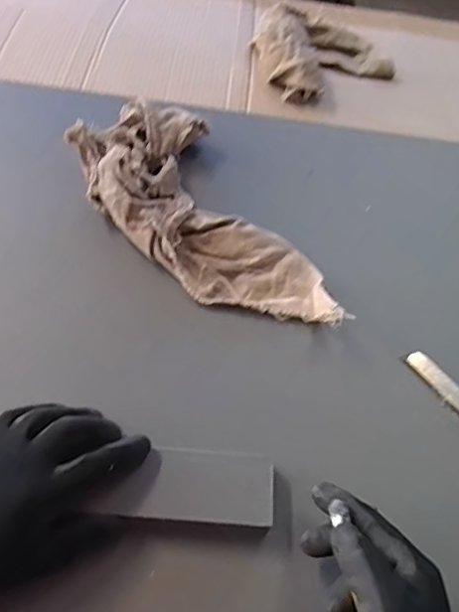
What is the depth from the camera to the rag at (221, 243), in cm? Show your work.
Edges: (133, 99), (305, 321)
Physical size across the view ≈ 26.1 cm
Size in the image = √((305 − 133)² + (321 − 99)²) = 281 px
Focal length ≈ 560 px
Distance = focal length × physical size ÷ size in the image = 560 × 26.1 ÷ 281 = 52.0 cm
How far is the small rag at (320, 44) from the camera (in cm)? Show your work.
Edges: (260, 16), (392, 78)
Physical size across the view ≈ 18.8 cm
Size in the image = √((392 − 260)² + (78 − 16)²) = 146 px
Distance = focal length × physical size ÷ size in the image = 560 × 18.8 ÷ 146 = 72.1 cm
